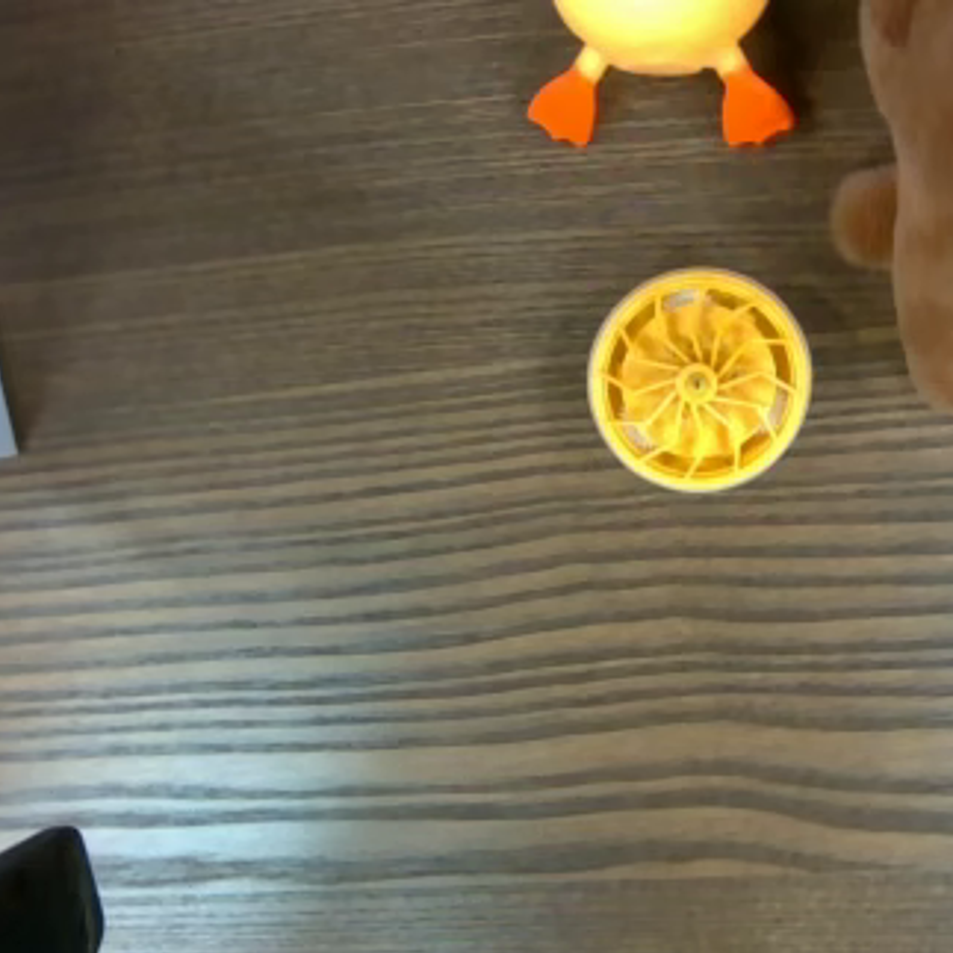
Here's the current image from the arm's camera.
From the fingertips, the distance to the yellow duck toy near [656, 42] comes to 17 cm.
Seen from the camera, the small yellow disc near [700, 349] lies at a depth of 22 cm.
The left/right gap between the gripper fingers and the small yellow disc near [700, 349] measures 3 cm to the right.
